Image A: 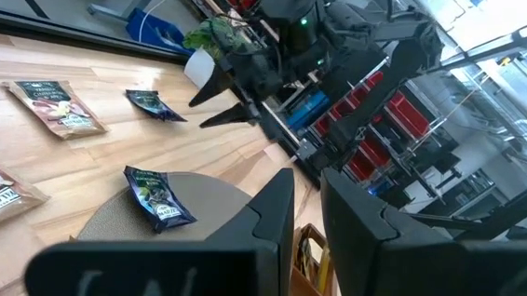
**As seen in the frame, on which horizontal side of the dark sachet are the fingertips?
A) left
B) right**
B)

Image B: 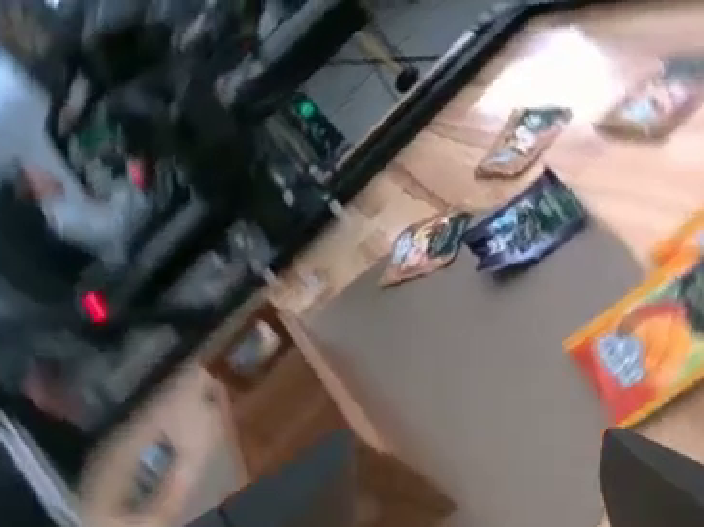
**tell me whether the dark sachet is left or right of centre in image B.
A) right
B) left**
A)

